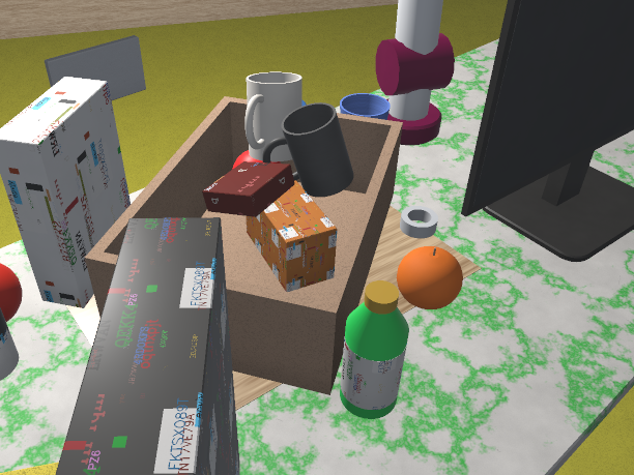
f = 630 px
[request] Work out how far the spot at (x=267, y=185) is from the box at (x=154, y=405).
[a] 23 cm
[b] 46 cm
[reply] b
[request] How much extra distance from the camera does the mug at (x=269, y=111) have compared with the box at (x=154, y=405)?
[a] 130 cm
[b] 33 cm
[c] 82 cm
[d] 52 cm
[reply] d
[request] Work out which of the spot at (x=219, y=190) and the bottle at (x=374, y=353) is closer to the camera.
[a] the spot at (x=219, y=190)
[b] the bottle at (x=374, y=353)
[reply] b
[request] quick q: the spot at (x=368, y=261) under 40 cm from the cam?
[a] Yes
[b] No
[reply] b
[request] Which is nearer to us in this shot, the spot at (x=402, y=289) or the spot at (x=123, y=344)?
[a] the spot at (x=402, y=289)
[b] the spot at (x=123, y=344)
[reply] b
